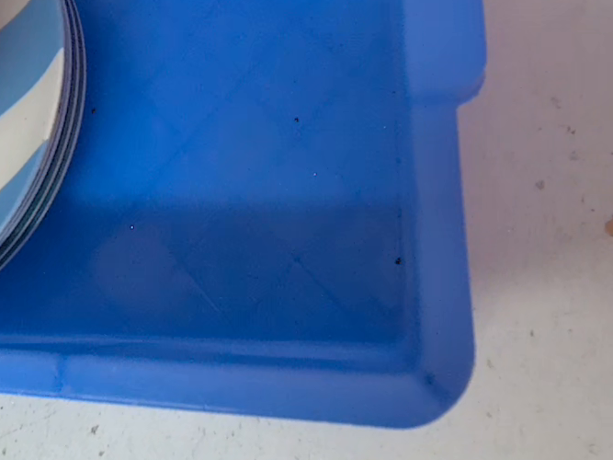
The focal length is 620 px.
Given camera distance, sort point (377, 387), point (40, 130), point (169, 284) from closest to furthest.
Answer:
1. point (377, 387)
2. point (40, 130)
3. point (169, 284)

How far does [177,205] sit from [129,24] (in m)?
0.091

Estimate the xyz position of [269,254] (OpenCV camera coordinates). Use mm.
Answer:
(-17, 9, 259)

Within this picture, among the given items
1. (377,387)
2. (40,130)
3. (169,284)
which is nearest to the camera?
(377,387)

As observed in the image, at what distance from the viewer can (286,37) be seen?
0.273 m

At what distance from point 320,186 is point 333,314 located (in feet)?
0.159

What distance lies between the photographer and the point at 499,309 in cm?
24.9

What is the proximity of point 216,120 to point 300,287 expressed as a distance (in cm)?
7.8

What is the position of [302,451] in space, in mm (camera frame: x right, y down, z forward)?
(-4, 79, 251)

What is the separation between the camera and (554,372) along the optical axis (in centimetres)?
24.3

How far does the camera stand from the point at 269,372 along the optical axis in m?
0.161

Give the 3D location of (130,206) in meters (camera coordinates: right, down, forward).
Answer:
(-0.081, -0.010, 0.272)

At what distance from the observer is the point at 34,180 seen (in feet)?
0.768

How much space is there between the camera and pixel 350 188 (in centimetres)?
25.8

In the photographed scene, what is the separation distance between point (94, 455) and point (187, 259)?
0.088 metres

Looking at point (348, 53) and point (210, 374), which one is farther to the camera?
point (348, 53)

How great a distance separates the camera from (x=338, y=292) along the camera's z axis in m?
0.253

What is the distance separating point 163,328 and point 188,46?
12.2 centimetres

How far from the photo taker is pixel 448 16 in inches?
6.58

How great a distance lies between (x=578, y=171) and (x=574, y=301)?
45 mm

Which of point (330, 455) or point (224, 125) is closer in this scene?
point (330, 455)

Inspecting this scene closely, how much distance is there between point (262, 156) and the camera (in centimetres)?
26.6

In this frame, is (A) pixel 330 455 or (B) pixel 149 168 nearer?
(A) pixel 330 455
